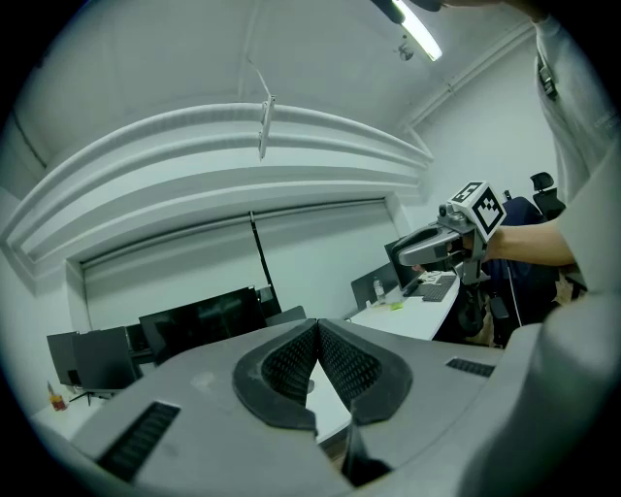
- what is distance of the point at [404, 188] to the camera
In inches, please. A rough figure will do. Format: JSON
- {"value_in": 74}
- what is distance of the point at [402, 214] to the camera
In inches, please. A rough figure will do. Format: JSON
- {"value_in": 68}
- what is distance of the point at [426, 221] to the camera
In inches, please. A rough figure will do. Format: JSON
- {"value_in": 77}
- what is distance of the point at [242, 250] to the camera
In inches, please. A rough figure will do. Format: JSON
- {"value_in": 42}
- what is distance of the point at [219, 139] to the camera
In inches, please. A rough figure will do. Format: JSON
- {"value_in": 25}
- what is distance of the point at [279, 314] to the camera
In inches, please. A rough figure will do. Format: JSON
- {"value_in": 31}
